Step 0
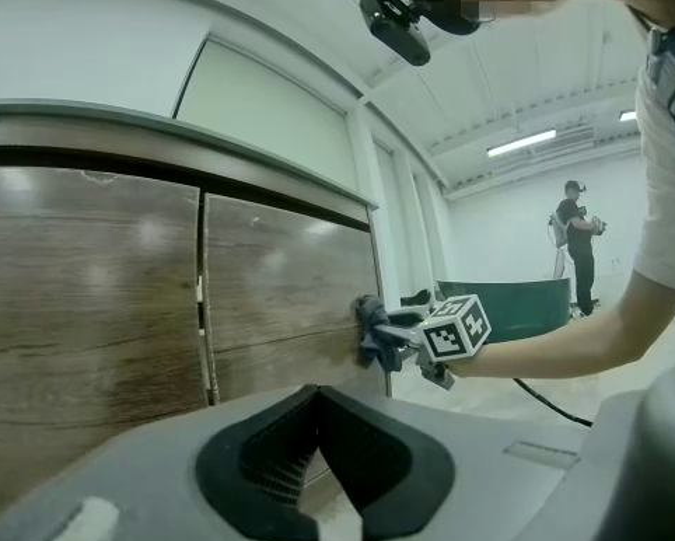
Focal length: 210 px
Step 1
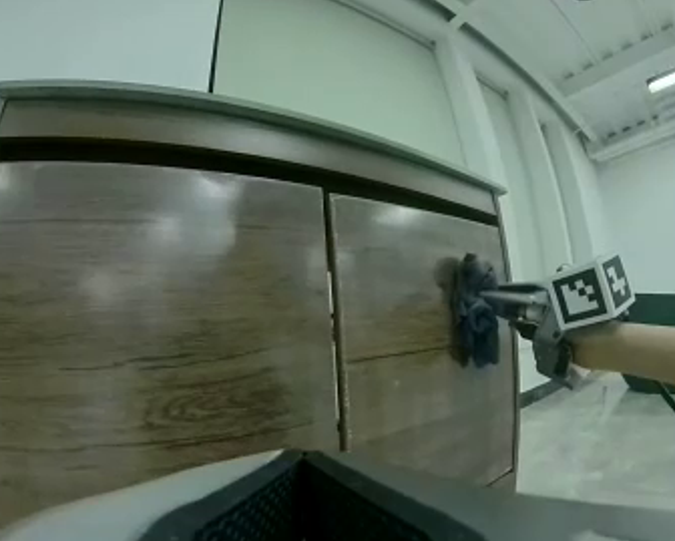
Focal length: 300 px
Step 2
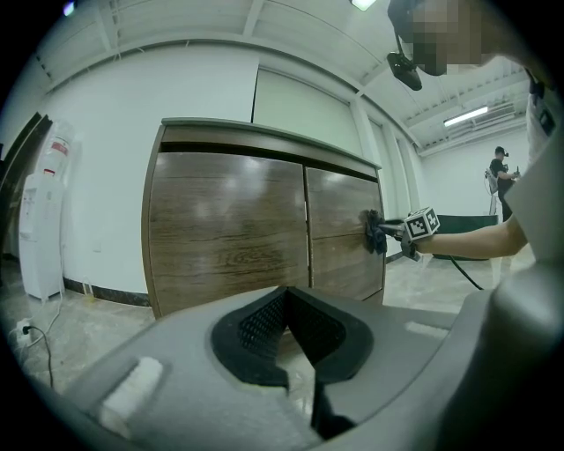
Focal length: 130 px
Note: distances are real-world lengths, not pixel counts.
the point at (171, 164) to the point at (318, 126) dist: 156.6 centimeters.
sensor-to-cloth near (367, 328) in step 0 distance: 41.1 centimeters.
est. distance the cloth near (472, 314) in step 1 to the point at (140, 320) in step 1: 41.3 centimeters.
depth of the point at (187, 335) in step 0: 18.9 centimeters.
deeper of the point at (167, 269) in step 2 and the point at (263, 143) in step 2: The point at (263, 143) in step 2.
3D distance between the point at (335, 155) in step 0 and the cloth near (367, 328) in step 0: 170.2 centimeters.
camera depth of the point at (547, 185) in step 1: 231.3 centimeters.
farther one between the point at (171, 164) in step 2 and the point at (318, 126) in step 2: The point at (318, 126) in step 2.
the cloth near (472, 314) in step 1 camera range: 41.8 centimeters.
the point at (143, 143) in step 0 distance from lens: 17.0 centimeters.
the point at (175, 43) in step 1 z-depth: 84.2 centimeters.
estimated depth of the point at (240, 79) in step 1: 109.7 centimeters.
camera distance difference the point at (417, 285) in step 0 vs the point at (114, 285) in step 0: 236.8 centimeters.
